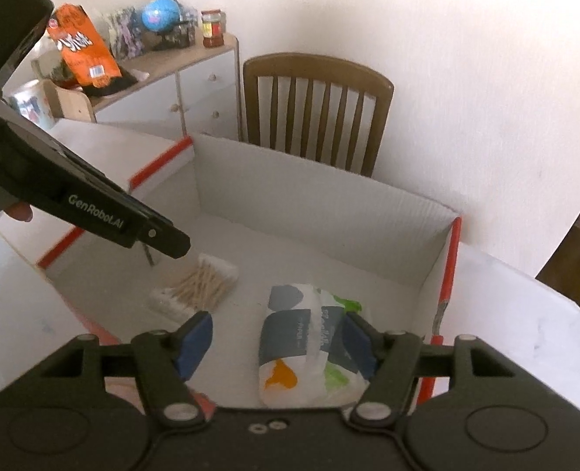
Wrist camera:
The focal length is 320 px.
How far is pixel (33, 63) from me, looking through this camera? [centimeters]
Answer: approximately 58.3 cm
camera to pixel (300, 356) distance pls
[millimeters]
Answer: approximately 231 mm
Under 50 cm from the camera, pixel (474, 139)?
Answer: no
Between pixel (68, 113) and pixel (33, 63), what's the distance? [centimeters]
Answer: approximately 23.0 cm
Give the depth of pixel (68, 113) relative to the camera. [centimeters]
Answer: approximately 62.9 cm
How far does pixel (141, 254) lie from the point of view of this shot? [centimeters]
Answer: approximately 31.6 cm
